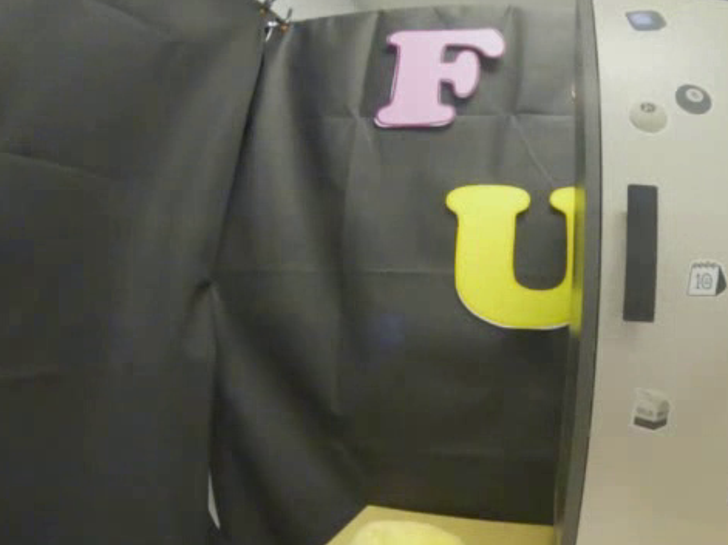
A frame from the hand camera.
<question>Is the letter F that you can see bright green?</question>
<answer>No, the letter F is pink.</answer>
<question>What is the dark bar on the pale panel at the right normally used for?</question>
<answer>It looks like a handle, which is normally used for pulling a door or drawer open.</answer>
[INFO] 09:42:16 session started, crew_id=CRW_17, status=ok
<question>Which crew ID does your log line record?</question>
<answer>The log line records the crew ID CRW_17.</answer>
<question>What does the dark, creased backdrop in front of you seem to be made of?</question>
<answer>It seems to be made of fabric.</answer>
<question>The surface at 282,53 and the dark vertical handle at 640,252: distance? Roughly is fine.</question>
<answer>About 127 centimeters</answer>
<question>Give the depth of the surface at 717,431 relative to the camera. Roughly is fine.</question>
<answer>About 41 centimeters</answer>
